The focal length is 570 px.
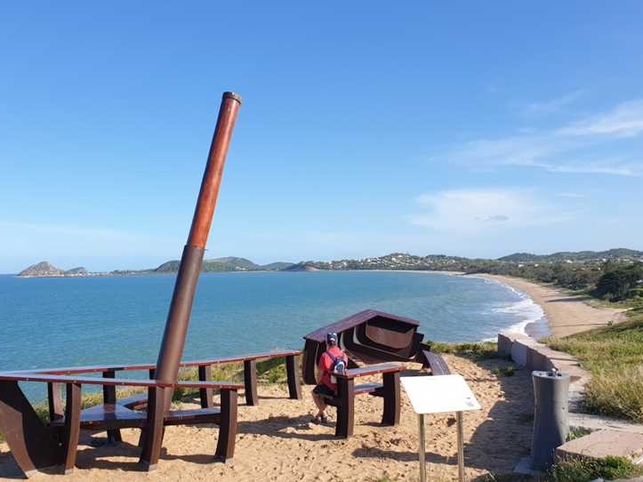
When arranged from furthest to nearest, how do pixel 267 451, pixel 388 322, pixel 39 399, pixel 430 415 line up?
1. pixel 39 399
2. pixel 388 322
3. pixel 430 415
4. pixel 267 451

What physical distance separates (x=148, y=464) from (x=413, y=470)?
244 centimetres

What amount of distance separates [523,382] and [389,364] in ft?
10.8

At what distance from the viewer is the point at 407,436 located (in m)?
6.33

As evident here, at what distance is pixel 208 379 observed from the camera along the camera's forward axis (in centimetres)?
771

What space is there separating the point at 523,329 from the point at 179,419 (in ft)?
110

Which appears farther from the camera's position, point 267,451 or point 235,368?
point 235,368

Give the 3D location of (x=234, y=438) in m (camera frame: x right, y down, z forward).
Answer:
(-0.86, 1.95, 5.55)

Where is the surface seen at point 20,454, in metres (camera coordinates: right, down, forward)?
(-2.69, 1.91, 4.98)

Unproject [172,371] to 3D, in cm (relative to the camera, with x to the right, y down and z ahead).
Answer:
(-150, 131, 566)

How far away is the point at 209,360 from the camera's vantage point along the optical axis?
775 cm

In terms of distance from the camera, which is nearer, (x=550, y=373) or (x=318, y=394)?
(x=550, y=373)

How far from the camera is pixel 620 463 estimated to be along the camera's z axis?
4231mm

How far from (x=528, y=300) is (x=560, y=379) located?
6298cm

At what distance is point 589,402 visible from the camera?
6.26 metres

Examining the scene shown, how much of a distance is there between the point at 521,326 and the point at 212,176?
35.3 m

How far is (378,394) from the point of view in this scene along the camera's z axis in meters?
7.03

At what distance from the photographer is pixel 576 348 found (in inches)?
425

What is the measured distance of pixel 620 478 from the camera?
4088 millimetres

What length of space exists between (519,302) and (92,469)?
6007 centimetres

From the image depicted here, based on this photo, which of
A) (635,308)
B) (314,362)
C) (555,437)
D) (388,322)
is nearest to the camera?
(555,437)

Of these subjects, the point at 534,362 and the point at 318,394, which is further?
the point at 534,362

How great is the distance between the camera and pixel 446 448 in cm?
584
